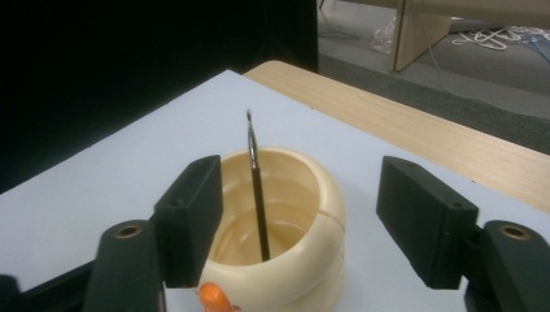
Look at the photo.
**Question:** Identify the one closer to the camera: the surface at <319, 139> or the surface at <123, 143>.
**Answer:** the surface at <319, 139>

**Question:** Identify the one closer to the camera: the surface at <73, 160> or the surface at <313, 247>.
**Answer:** the surface at <313, 247>

**Question:** Identify the one closer to the camera: the surface at <139, 29> or the surface at <35, 78>.
**Answer:** the surface at <35, 78>

**Question:** Please estimate how far the surface at <73, 160> lies from the surface at <35, 78>. Spell it out.
**Answer:** five inches

